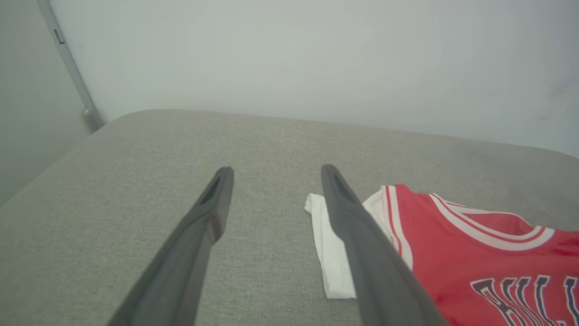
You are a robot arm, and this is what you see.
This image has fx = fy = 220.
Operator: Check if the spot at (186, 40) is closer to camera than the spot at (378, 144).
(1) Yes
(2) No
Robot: 2
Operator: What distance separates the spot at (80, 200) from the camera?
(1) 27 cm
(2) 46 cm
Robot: 1
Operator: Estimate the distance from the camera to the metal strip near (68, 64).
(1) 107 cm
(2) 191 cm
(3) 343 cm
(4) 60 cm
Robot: 4
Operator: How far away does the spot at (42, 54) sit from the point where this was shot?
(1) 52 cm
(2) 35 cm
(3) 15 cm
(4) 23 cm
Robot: 1
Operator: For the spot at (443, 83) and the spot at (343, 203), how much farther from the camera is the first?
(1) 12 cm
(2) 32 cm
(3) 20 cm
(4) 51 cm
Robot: 4
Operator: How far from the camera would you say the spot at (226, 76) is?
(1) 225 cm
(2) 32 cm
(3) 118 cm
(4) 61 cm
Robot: 4
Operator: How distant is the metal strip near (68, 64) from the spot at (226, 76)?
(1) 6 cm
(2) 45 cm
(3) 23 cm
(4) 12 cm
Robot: 2
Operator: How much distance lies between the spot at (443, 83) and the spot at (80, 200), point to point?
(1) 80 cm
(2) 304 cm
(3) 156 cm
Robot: 1
